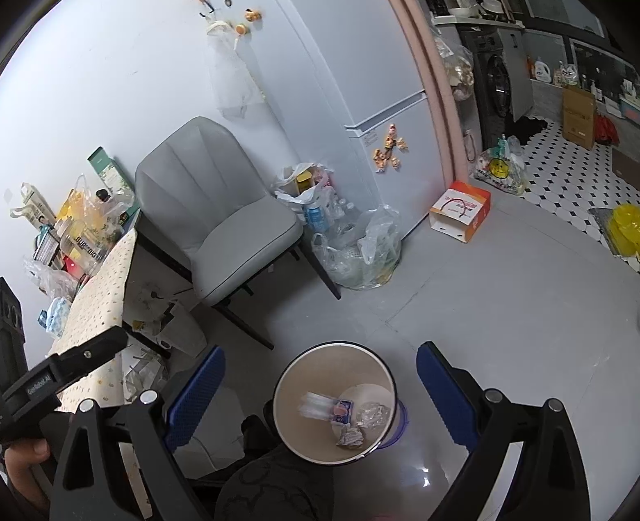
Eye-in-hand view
* **the surface at column 197, row 120 camera distance (inches):** 34.3
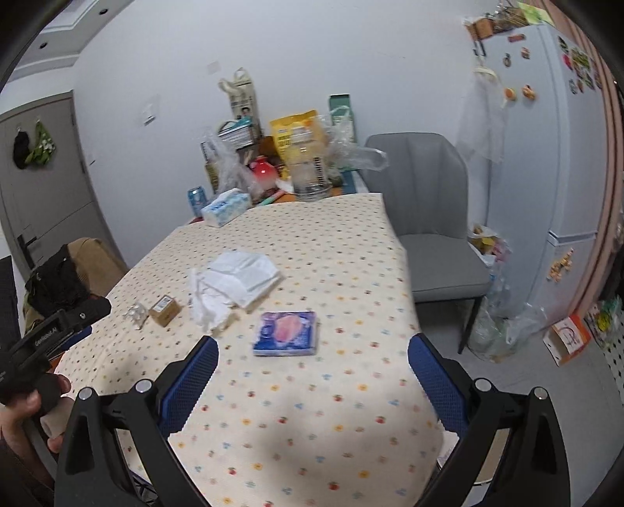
* **the surface at column 227, row 147 camera distance (inches):** 30.2
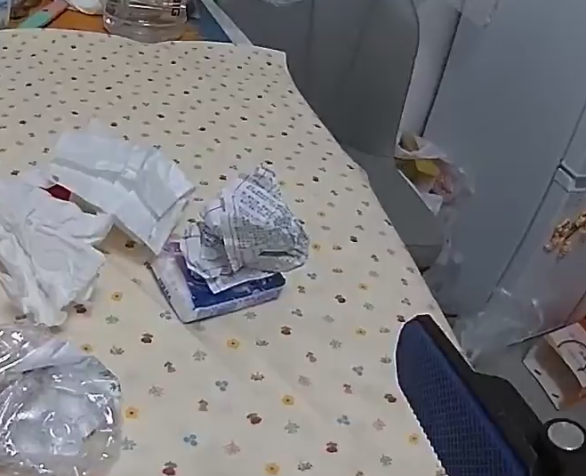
* **the surface at column 45, row 133 camera distance (inches):** 18.3
